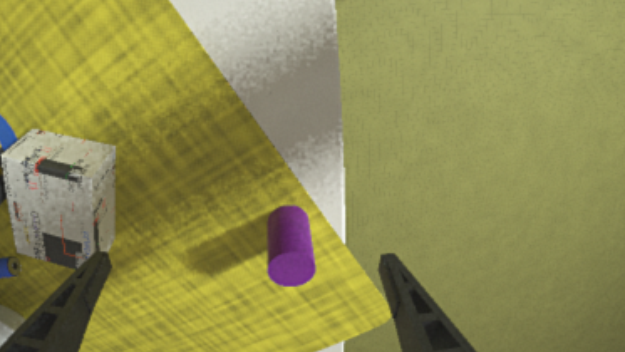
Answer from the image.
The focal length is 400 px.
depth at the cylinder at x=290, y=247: 18.4 cm
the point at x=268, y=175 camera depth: 20.4 cm
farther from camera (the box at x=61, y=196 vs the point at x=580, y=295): The point at x=580, y=295
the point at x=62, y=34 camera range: 15.6 cm
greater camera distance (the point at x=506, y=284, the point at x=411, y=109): The point at x=506, y=284
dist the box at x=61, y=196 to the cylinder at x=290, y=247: 11.1 cm
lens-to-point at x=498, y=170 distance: 98.0 cm
